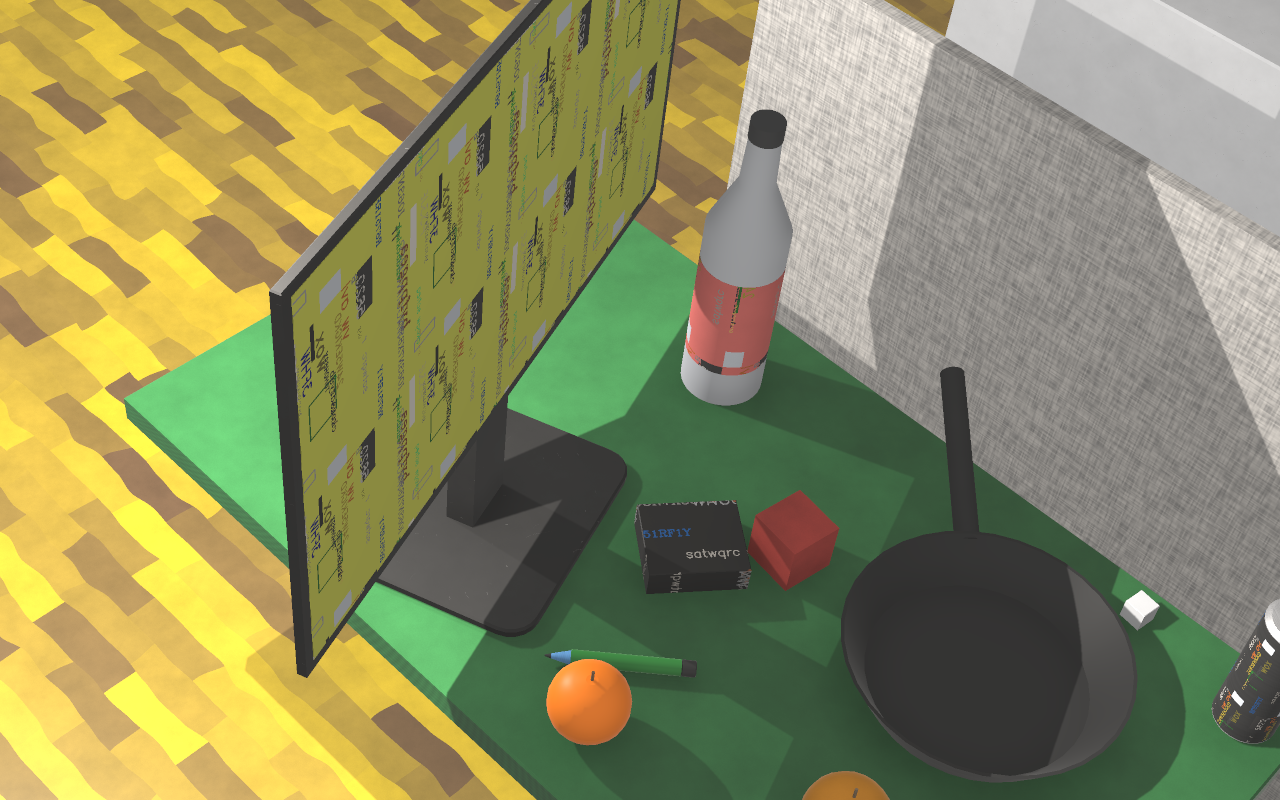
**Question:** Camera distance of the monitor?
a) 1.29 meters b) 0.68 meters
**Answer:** a) 1.29 meters

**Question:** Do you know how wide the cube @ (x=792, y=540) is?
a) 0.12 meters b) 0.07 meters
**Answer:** b) 0.07 meters

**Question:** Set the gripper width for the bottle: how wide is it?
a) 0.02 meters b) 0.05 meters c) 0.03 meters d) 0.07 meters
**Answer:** d) 0.07 meters

